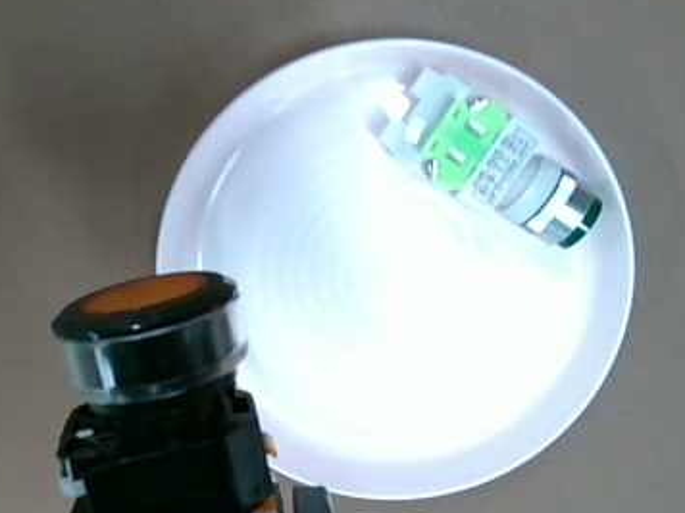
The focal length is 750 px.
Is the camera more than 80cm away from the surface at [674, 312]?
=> no
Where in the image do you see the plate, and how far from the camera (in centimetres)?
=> [405, 367], 31.8cm
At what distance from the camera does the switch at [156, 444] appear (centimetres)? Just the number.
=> 12.7
